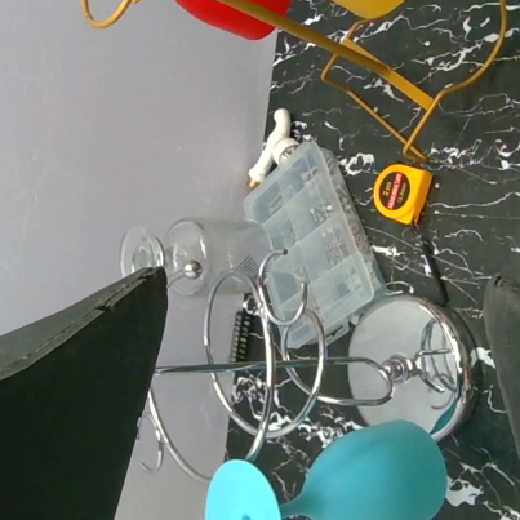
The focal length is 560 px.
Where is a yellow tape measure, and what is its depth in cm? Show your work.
Pixel: (404, 183)
Edges: (391, 219), (409, 166)
Span in the image = √((409 − 391)² + (219 − 166)²) = 56 px
True span ≈ 5.6 cm
Depth = focal length × true span / span in the image = 560 × 5.6 / 56 = 56.0 cm
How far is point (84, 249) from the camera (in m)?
0.607
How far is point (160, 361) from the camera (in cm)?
67.2
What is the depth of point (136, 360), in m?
0.126
